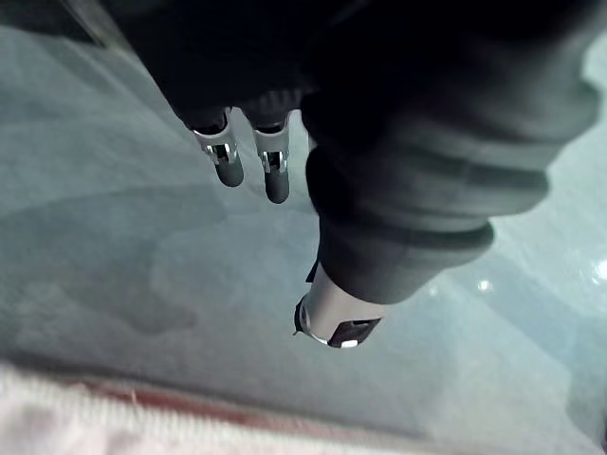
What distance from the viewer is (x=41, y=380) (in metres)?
0.127

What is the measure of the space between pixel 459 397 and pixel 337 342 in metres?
0.086

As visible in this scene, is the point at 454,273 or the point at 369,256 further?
the point at 454,273

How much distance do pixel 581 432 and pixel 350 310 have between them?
144 millimetres

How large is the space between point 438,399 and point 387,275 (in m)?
0.103

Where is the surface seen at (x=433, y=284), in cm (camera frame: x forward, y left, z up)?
(14.1, -6.1, -2.3)

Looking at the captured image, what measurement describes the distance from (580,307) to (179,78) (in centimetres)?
19.1

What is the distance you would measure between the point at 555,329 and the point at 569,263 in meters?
0.034

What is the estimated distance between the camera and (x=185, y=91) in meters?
0.072

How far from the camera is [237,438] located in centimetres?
11.9

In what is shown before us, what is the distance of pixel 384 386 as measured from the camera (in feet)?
0.440

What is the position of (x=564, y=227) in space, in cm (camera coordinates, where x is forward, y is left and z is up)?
(14.5, -12.9, 0.5)

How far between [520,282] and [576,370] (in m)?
0.046

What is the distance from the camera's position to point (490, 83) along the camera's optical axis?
0.040m

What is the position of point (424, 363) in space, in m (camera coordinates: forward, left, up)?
(0.135, -0.054, -0.059)

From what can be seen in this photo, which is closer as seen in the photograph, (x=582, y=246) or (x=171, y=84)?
(x=171, y=84)

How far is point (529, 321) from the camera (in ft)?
0.452

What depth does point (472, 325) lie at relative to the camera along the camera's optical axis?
138 millimetres

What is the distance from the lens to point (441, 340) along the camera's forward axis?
0.137 m

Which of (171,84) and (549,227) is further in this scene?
(549,227)

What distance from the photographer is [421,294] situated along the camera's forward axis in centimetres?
14.1
